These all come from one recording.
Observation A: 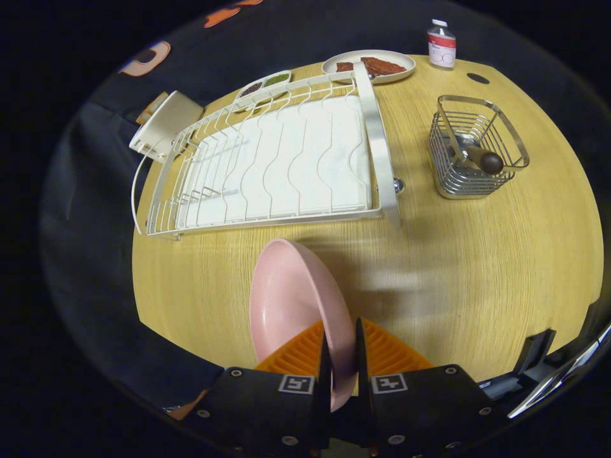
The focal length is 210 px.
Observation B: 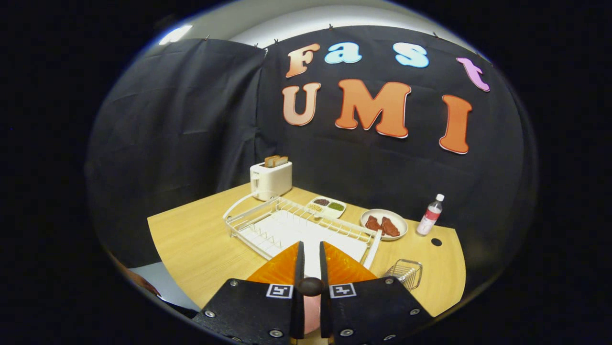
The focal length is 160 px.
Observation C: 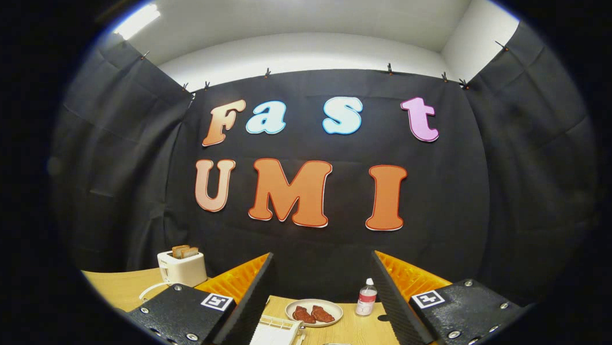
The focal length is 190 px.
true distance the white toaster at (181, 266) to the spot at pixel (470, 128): 57.5 inches
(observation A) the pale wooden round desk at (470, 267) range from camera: 6.5 inches
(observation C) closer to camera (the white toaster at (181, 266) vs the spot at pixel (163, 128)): The white toaster at (181, 266)
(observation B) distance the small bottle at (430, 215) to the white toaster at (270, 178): 25.3 inches
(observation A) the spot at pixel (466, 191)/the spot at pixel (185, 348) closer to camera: The spot at pixel (466, 191)
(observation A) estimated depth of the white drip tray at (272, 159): 11.6 inches
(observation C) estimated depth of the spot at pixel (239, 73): 46.2 inches
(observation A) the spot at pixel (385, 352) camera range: 3.4 inches
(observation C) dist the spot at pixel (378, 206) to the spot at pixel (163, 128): 50.9 inches
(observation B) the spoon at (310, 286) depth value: 2.4 inches
